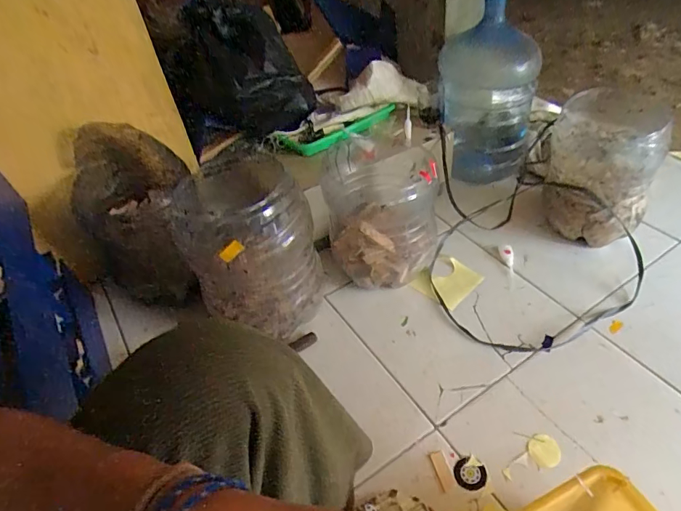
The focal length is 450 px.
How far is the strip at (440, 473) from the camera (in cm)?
75.0
